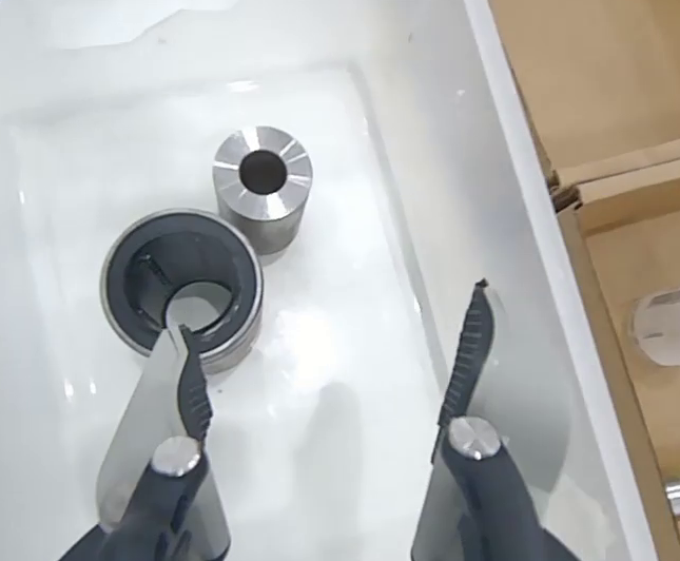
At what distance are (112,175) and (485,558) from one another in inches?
9.11

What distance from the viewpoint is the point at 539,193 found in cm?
15.8

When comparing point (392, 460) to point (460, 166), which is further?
point (392, 460)

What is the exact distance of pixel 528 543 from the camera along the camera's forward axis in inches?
2.74

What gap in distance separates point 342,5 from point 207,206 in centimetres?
10.9

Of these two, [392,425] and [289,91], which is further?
[289,91]

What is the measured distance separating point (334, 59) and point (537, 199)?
0.16 meters

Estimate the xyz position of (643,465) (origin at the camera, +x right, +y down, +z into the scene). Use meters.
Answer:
(0.114, 0.070, 0.182)

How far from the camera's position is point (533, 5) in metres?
0.29

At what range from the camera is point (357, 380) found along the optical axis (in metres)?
0.24

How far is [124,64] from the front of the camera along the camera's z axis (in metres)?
0.23

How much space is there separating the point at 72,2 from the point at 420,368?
8.05 inches

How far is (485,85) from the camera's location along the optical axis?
0.17 meters

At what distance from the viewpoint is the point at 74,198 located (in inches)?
9.23

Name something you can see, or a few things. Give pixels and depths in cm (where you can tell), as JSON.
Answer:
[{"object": "steel bushing", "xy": [264, 190], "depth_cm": 19.9}, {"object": "clear plastic bin", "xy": [480, 65]}, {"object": "black ring bearing", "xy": [182, 303]}]

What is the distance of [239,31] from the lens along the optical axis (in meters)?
0.23

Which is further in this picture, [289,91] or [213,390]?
[289,91]

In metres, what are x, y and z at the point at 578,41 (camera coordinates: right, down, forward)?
(0.134, -0.137, 0.293)
